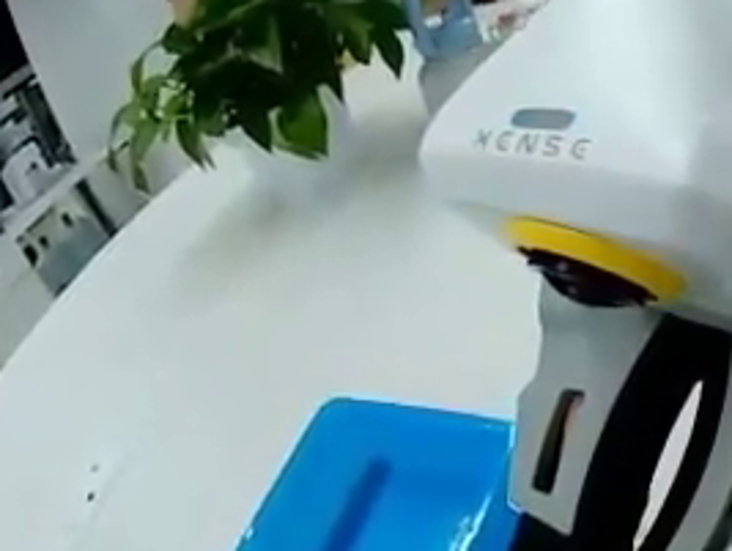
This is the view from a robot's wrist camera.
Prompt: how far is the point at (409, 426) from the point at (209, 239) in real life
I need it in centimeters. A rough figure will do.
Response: 57 centimeters.

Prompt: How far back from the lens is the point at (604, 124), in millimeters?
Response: 60 millimeters.

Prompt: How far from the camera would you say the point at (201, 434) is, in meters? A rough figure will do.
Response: 0.44 meters.

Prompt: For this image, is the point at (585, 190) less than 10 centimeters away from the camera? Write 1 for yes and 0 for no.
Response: 1

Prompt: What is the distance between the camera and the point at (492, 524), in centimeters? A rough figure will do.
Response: 23 centimeters.

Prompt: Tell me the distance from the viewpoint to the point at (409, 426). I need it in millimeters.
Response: 287 millimeters.

